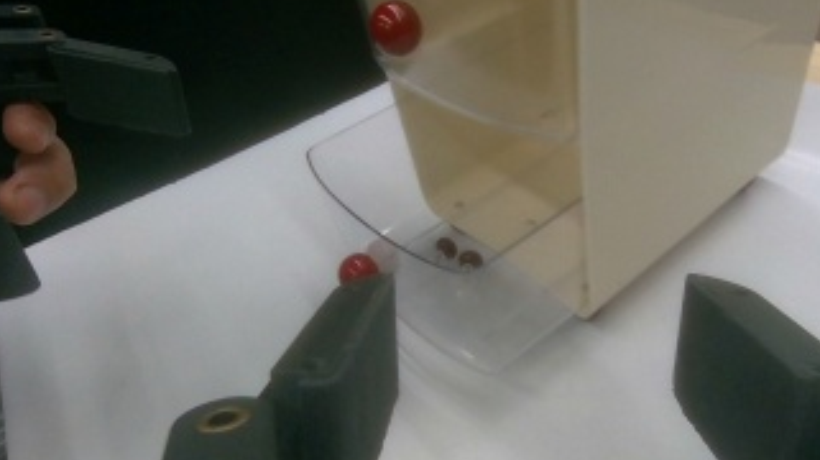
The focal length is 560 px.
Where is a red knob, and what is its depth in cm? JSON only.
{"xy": [394, 26], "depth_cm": 17.9}
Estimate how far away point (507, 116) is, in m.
0.188
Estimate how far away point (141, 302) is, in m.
0.318
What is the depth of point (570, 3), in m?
0.147
